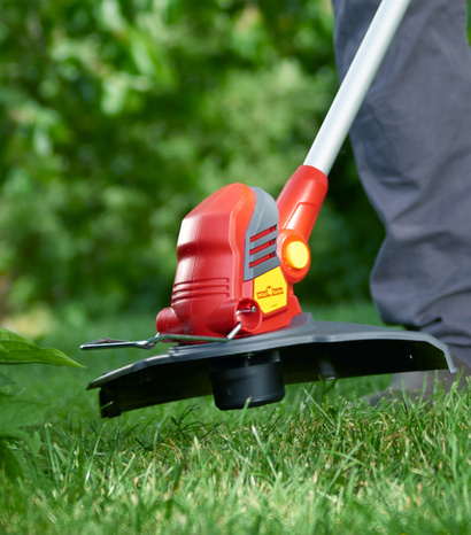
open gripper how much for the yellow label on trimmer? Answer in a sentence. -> To grasp the yellow label on trimmer, the gripper must open about 2.8 centimeters.
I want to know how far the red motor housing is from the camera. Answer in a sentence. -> The estimated depth of the red motor housing from the camera is 102.8 centimeters.
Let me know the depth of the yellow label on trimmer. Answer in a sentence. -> The range from the camera to the yellow label on trimmer is 103.6 centimeters.
